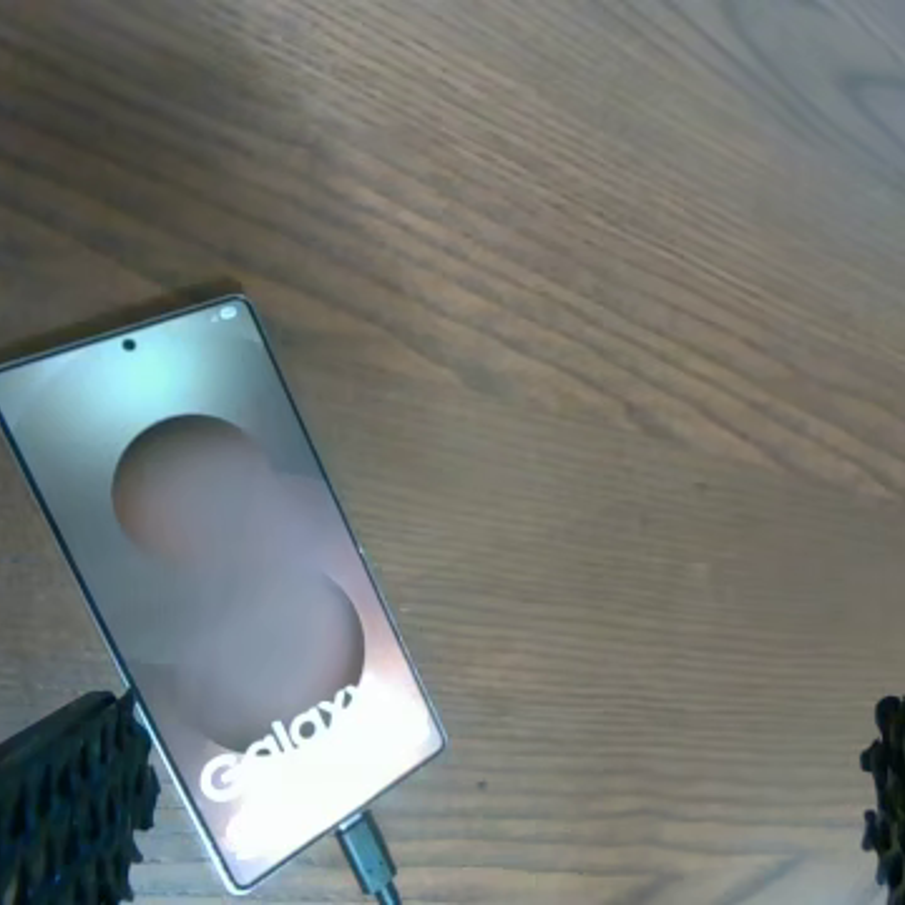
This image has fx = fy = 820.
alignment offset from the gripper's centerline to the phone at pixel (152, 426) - 10.9 cm left, 2.4 cm down
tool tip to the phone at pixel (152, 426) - 18.2 cm
